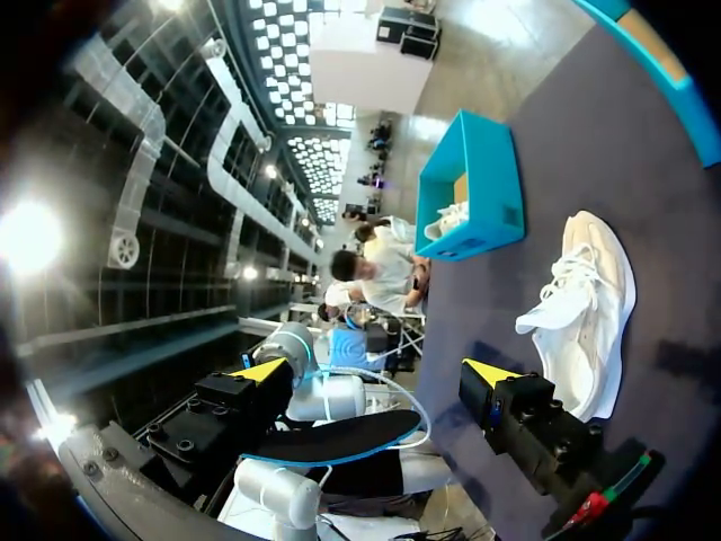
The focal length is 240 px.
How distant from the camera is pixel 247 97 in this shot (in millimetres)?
4312

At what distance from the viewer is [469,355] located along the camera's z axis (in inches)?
23.08

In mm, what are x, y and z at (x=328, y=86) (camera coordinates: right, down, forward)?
(-1181, -4692, 4347)

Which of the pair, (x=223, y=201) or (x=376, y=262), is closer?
(x=376, y=262)

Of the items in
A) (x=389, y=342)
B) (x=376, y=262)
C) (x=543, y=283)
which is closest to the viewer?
(x=543, y=283)

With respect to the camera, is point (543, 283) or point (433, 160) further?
point (433, 160)

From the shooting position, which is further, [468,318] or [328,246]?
[328,246]

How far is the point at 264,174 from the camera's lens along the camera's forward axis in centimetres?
648.6

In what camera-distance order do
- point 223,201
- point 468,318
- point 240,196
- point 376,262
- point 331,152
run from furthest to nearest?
point 331,152
point 240,196
point 223,201
point 376,262
point 468,318

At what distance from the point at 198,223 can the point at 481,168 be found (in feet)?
19.987

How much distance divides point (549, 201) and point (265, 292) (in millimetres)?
8394

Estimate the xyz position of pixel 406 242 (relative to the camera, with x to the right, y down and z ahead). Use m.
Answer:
(0.259, -0.300, 2.050)

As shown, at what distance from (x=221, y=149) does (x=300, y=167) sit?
130.80 inches

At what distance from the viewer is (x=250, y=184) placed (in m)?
6.008

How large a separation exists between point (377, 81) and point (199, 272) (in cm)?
629.3

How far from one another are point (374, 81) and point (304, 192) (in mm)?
4651

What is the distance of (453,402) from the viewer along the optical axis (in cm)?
61.4

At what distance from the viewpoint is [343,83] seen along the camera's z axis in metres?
4.271

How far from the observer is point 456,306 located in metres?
0.712

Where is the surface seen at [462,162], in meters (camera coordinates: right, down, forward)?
(0.269, -0.358, 0.648)

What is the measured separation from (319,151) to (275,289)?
16.203 ft

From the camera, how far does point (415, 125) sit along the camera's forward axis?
465.6cm

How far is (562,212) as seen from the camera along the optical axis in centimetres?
30.7
